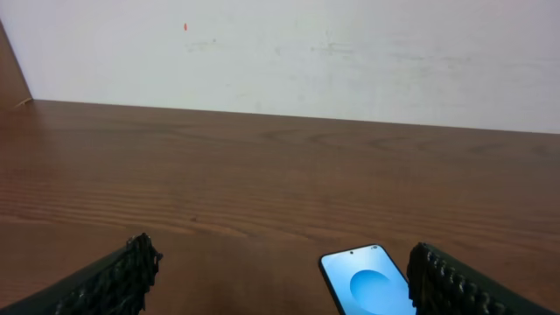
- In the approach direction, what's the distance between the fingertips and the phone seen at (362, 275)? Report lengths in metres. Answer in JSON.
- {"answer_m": 0.13}
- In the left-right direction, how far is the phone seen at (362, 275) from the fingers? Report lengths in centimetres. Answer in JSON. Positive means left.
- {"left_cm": -8}
